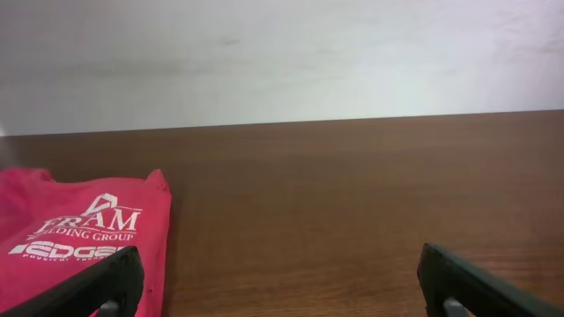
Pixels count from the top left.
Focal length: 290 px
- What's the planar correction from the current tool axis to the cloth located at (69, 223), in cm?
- left: 22.3 cm; down: 11.9 cm
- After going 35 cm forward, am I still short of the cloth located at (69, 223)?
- no
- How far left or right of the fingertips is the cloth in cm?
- left: 22.3 cm
